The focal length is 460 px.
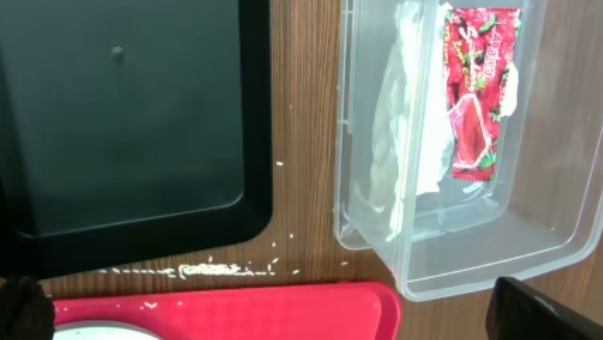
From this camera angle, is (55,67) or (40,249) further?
(40,249)

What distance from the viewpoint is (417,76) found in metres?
0.264

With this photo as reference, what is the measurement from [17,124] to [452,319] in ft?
1.509

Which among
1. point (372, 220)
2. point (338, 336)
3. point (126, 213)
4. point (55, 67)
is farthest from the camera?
point (338, 336)

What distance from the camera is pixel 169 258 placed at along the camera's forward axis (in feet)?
1.171

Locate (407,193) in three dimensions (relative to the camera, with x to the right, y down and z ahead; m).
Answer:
(0.066, 0.015, 0.295)

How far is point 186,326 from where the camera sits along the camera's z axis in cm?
38.3

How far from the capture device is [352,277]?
0.436m

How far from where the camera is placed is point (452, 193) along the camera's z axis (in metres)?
0.442

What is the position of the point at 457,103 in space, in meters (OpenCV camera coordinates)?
(0.117, -0.051, 0.352)

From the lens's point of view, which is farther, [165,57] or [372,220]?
[372,220]

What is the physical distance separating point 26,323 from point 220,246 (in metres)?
0.274

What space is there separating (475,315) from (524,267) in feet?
0.631

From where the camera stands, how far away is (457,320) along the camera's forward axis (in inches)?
20.52

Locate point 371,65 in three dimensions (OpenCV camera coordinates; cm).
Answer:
(5.0, -7.6, 33.3)

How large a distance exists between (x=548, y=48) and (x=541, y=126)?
0.223 feet

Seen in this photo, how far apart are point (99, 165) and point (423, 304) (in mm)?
351

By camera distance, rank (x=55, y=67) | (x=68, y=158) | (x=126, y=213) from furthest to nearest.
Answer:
(x=126, y=213), (x=68, y=158), (x=55, y=67)

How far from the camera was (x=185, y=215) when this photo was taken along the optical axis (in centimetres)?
34.5

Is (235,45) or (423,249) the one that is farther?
(423,249)

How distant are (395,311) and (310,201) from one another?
0.154 meters

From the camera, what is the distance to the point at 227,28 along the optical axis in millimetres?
306

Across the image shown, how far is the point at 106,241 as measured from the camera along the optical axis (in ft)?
1.055
